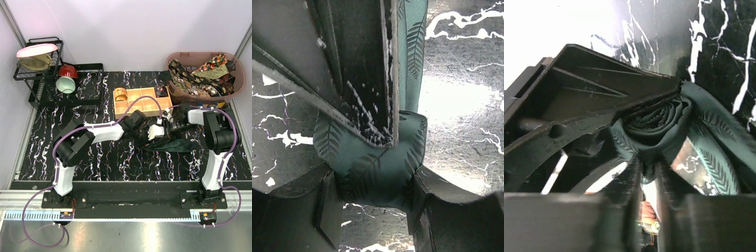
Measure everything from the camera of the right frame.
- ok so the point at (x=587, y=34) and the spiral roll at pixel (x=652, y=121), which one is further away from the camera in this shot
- the point at (x=587, y=34)
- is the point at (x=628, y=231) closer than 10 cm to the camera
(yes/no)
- yes
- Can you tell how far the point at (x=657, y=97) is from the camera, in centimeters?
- 13.6 cm
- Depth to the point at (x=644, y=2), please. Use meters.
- 0.143 m
